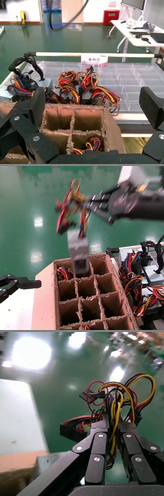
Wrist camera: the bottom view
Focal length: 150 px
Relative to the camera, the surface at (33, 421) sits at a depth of 89 cm.
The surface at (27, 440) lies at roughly 79 cm from the camera.
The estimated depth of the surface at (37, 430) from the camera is 86 cm.
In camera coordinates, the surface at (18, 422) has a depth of 85 cm.
